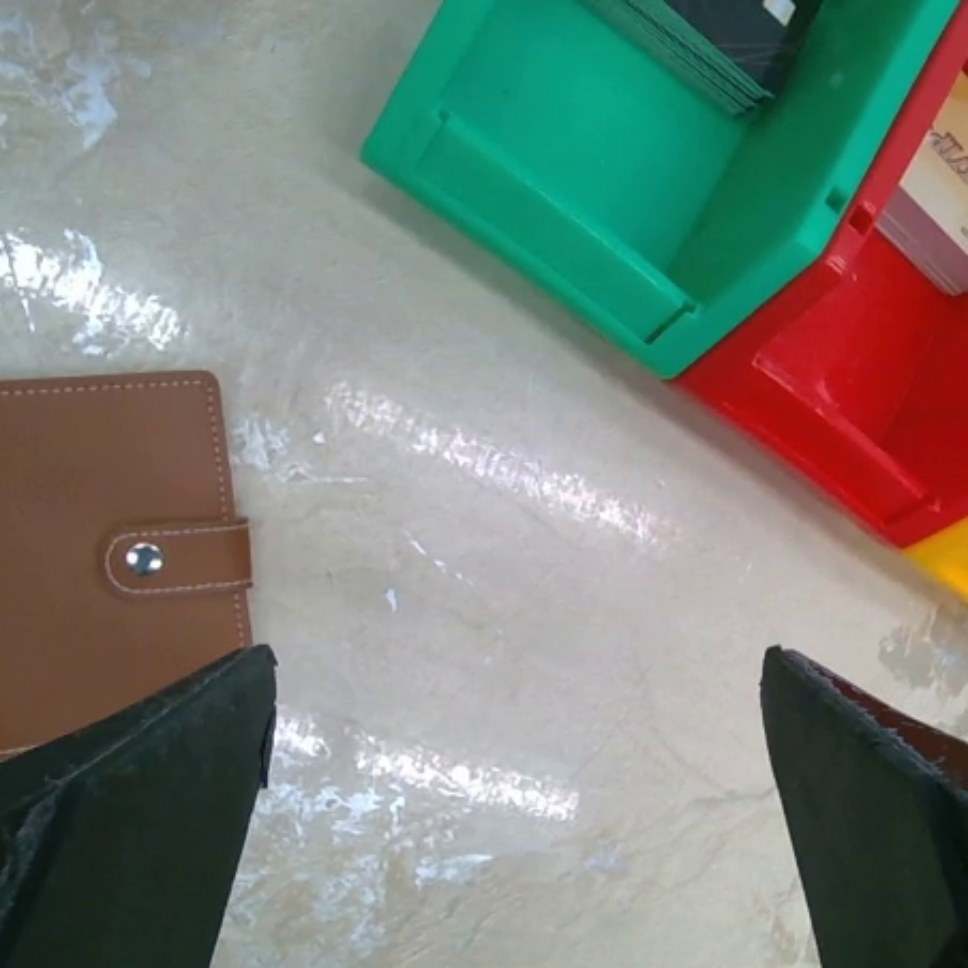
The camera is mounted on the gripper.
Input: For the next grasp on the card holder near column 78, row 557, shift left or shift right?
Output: Left.
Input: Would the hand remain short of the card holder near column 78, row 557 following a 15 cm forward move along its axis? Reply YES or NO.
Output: NO.
